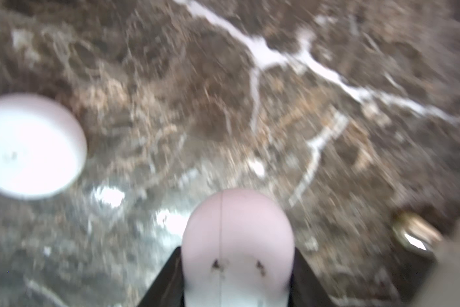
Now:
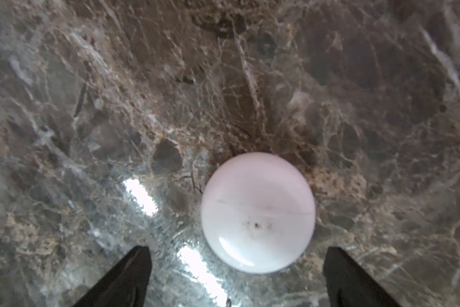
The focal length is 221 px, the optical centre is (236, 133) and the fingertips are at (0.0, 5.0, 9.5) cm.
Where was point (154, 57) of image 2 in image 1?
out of view
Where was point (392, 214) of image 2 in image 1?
[155, 99]
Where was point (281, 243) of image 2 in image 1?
[45, 159]
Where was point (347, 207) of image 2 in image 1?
[119, 110]
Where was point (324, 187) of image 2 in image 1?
[91, 102]
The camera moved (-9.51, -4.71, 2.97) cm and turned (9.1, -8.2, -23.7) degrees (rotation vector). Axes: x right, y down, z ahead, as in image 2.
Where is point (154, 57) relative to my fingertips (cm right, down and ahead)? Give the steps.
In image 1: out of view, so can't triangulate
Depth by eye ≈ 10.2 cm
Right of the camera ≈ -3.8 cm
Down from the camera ≈ -3.3 cm
From the fingertips = (right, down, depth) - fingertips = (-3.8, -3.3, 10.2) - (0.0, 5.0, 9.5) = (-3.8, -8.3, 0.7) cm
Would the fingertips close on that exact spot? no
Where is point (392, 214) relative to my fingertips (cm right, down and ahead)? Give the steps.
In image 1: (155, 99)
Lens distortion: small
With the camera's turn undone = (155, 99) rotated by (-9.1, 8.2, 23.7) degrees = (202, 112)
Shift in x = 202 - 392 = -190 px
Pixels from centre = 202 - 236 = -34 px
Depth = (focal length × move right - pixels from centre × move ahead) / shift = (221 × (-9.51) - (-34) × 2.97) / (-190) = (-2101.71 - (-100.98)) / (-190) = -2000.73 / (-190) = 10.5 cm
Right of the camera ≈ 7.4 cm
Down from the camera ≈ 3.6 cm
From the fingertips = (right, down, depth) - fingertips = (7.4, 3.6, 10.5) - (0.0, 5.0, 9.5) = (7.4, -1.4, 1.0) cm
Would the fingertips close on that exact spot? no
